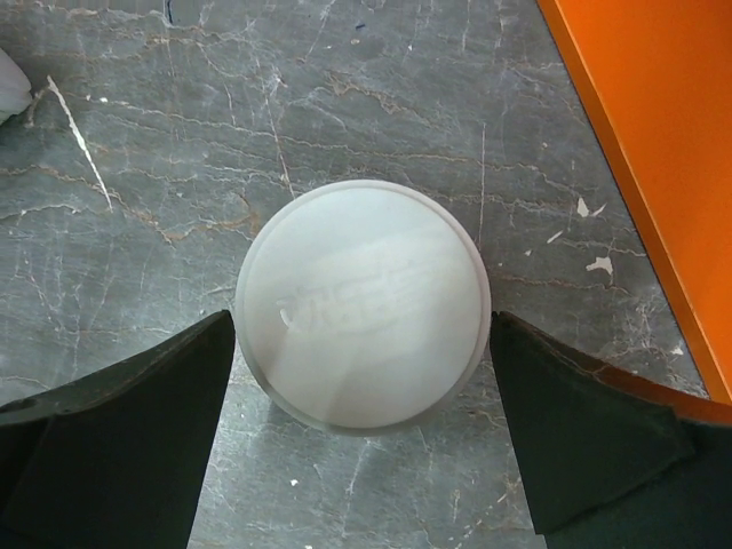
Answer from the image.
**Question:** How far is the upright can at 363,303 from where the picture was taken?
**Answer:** About 11.3 cm.

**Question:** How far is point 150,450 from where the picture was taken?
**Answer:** About 9.2 cm.

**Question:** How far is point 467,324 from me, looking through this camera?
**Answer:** About 11.1 cm.

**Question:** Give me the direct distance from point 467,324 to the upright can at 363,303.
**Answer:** About 2.6 cm.

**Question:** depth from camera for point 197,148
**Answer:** About 19.3 cm.

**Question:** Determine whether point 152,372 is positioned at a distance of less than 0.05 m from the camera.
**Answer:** No.

